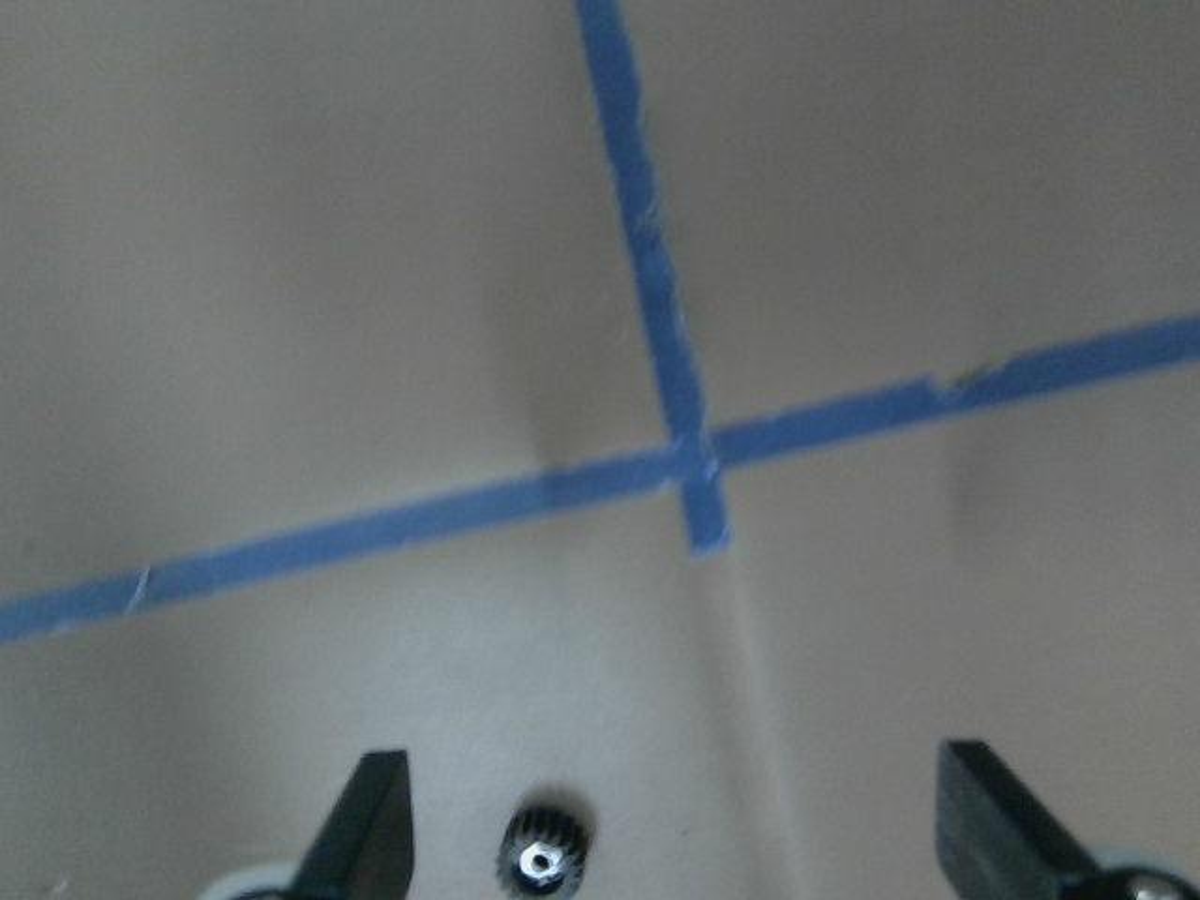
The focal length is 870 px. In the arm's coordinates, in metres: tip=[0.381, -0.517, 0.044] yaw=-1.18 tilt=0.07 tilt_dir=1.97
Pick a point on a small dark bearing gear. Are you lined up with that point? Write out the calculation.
Small dark bearing gear: at (544, 852)
Going straight down, the gripper lands at: (669, 669)
Offset right in the picture: about -0.031 m
Offset up in the picture: about -0.047 m
Picture right, in the arm's axes = (cos(yaw), sin(yaw)) = (cos(-1.18), sin(-1.18)) = (0.381, -0.925)
Picture up, in the arm's axes = (-sin(yaw), cos(yaw)) = (0.925, 0.381)
Move = offset right * picture right + offset up * picture up = -0.031 * (0.381, -0.925) + (-0.047) * (0.925, 0.381) = (-0.055, 0.011) m
New position = tip + move = (0.381, -0.517) + (-0.055, 0.011) = (0.326, -0.506) m
Length of the move = sqrt((-0.055)^2 + 0.011^2) = 0.056 m
Lined up (within 0.02 m)? 0.056 >= 0.02, so no
